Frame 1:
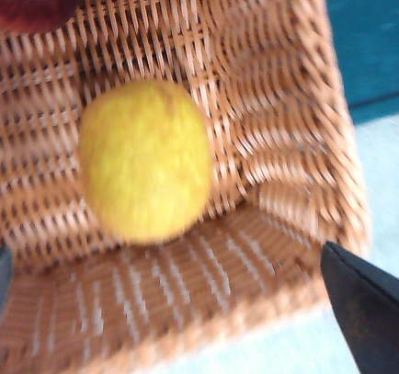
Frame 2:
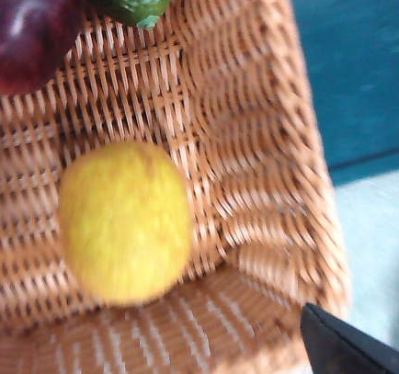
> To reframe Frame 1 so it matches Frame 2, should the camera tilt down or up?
Up
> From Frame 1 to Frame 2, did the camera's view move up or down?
Up
